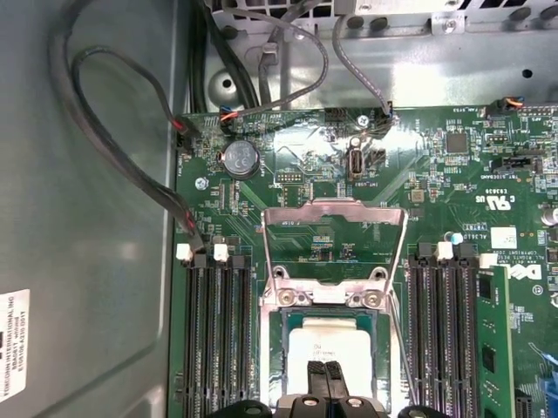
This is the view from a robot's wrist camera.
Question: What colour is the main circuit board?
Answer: Green

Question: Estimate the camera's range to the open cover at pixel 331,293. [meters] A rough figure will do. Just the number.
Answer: 0.19

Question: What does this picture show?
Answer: It shows the inside of an open computer chassis, with a circuit board, a processor socket, memory slots and cables, seen from above a gripper.

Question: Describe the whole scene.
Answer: A Dell circuit board sits inside a grey metal chassis, with a processor in the socket near the bottom centre and the socket's metal frame raised. Rows of memory slots stand on both sides of the socket, and dark cables run along the left and top. The black tips of a gripper reach in from the bottom edge, over the processor.

